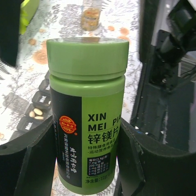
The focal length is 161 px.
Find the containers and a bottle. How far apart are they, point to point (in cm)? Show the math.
Containers: pixel (37, 110), depth ≈ 31.2 cm
Bottle: pixel (88, 110), depth ≈ 8.9 cm
Gap across the image ≈ 10.1 cm
Depth gap = 31.2 − 8.9 = 22.3 cm
Distance = √(gap across the image² + depth gap²) = √(10.1² + 22.3²) = 24.5 cm
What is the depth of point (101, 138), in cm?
9.9
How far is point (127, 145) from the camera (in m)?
0.096
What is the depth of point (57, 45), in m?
0.081
